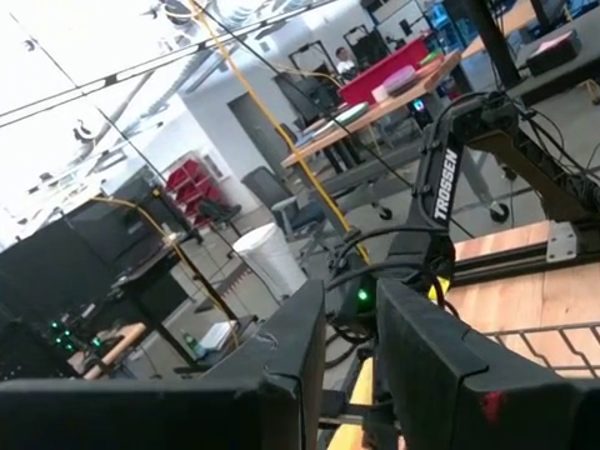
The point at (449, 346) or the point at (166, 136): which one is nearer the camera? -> point at (449, 346)
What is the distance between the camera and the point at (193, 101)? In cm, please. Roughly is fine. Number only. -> 574
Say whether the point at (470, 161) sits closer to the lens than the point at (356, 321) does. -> nope
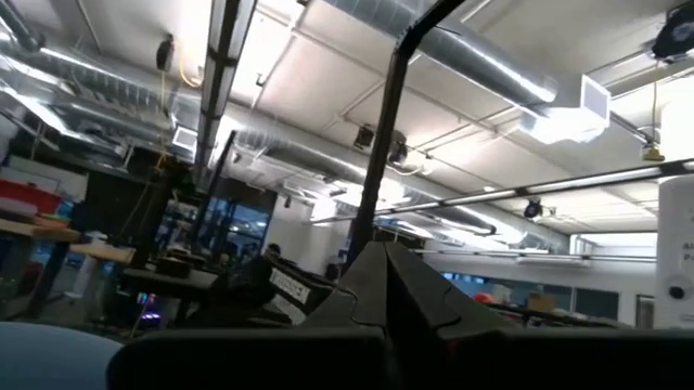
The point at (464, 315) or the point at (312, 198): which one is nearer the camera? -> point at (464, 315)
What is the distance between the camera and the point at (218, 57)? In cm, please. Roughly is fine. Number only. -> 223
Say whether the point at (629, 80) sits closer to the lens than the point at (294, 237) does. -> yep
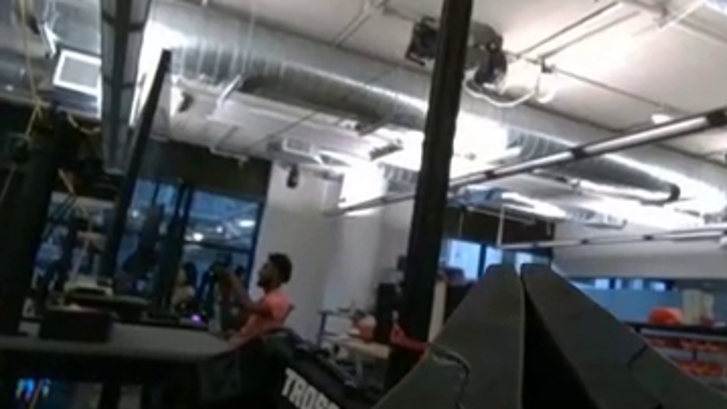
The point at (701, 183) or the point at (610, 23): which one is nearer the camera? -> point at (610, 23)
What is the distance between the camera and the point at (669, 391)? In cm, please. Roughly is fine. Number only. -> 6
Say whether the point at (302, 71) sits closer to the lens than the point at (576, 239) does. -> yep
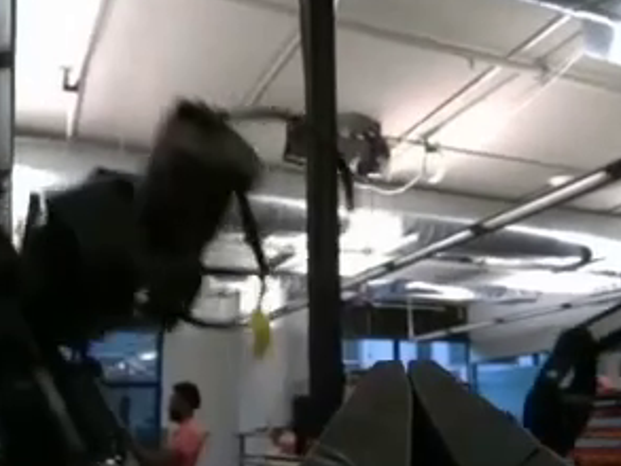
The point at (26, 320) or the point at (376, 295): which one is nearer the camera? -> point at (26, 320)
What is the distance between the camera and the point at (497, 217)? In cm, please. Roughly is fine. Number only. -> 492
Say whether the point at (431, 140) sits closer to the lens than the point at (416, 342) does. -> yep
